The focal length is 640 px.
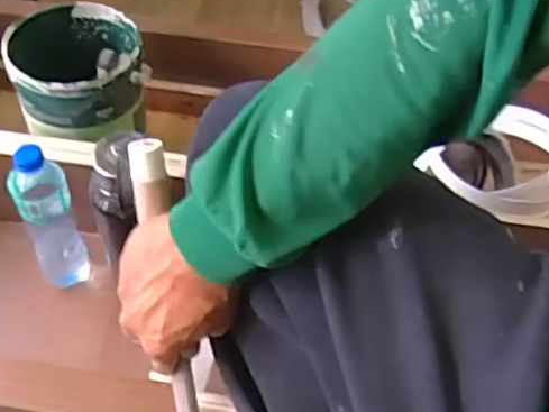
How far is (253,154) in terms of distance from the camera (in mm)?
405

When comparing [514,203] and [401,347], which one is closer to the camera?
[401,347]

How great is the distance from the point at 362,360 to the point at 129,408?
26.8cm

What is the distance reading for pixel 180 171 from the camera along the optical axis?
769 mm

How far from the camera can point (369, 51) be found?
1.153 ft

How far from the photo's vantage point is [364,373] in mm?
423

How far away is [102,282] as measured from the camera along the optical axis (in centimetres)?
82.7

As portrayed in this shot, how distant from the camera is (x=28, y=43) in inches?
31.86

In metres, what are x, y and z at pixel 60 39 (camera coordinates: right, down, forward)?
(-0.289, -0.224, 0.847)

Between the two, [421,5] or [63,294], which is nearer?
[421,5]

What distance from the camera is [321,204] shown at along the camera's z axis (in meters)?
0.418

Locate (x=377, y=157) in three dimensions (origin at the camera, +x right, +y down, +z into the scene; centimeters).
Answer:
(6.2, -2.9, 38.5)

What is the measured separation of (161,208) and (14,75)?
395mm

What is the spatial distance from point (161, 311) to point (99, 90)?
386mm

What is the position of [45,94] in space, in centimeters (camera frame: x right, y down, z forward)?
(-27.3, -13.2, 74.7)

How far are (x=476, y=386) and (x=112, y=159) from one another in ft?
1.269

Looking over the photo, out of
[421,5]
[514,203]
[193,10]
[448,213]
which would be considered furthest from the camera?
[193,10]

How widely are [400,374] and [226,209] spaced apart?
0.159 meters

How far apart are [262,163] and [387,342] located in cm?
14.7

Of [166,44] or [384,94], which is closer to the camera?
[384,94]

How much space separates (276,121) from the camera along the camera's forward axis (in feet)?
1.284

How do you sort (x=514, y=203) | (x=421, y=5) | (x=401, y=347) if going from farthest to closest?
(x=514, y=203) > (x=401, y=347) > (x=421, y=5)

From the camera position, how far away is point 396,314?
0.432 meters
